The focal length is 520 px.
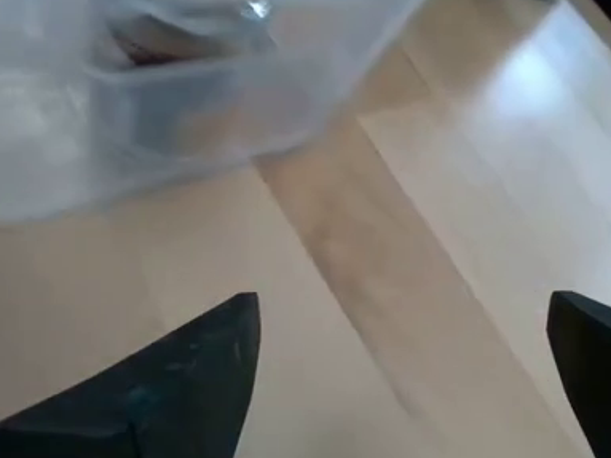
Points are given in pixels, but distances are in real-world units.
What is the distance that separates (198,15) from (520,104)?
176 millimetres

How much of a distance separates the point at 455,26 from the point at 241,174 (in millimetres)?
152

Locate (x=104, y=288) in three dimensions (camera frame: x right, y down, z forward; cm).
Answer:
(-5.0, 1.5, 13.5)

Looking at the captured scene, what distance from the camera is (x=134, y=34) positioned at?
0.114m

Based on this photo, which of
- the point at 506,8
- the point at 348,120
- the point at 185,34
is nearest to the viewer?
the point at 185,34

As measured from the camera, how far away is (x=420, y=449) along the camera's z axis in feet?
0.459

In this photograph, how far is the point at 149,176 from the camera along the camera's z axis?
0.154 metres

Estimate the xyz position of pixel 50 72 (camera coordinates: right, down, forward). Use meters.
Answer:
(-0.074, -0.046, 0.160)

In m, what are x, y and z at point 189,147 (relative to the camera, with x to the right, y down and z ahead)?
(-0.031, -0.022, 0.146)

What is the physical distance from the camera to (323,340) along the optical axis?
14.7 centimetres

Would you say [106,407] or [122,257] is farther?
[122,257]

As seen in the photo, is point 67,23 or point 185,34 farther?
point 67,23

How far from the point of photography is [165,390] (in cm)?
6.8

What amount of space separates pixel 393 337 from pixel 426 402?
0.021 meters

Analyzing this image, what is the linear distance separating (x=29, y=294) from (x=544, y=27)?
285 millimetres

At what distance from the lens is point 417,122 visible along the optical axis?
0.207 meters

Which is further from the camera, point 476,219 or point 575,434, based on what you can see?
point 476,219

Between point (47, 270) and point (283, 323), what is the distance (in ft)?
0.197

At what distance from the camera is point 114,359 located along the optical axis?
0.127m

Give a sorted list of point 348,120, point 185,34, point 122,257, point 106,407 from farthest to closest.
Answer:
point 348,120, point 122,257, point 185,34, point 106,407

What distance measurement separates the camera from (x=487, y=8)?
0.889 ft

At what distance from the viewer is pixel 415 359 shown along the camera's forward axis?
15.3 centimetres

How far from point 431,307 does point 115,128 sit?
106mm
